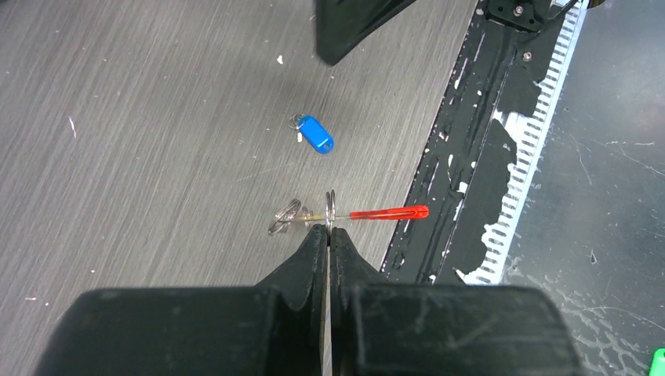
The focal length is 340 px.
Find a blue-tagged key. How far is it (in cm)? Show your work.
Position in the image: (308, 125)
Endpoints: (298, 115), (331, 150)
Span in the image = √((331 - 298)² + (150 - 115)²) = 48 px
Physical span ≈ 5.4 cm
Distance from the camera = focal length × physical span / span in the image = 340 × 5.4 / 48 = 38.3 cm
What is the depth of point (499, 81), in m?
0.397
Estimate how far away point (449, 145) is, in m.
0.387
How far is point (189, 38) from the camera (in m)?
0.386
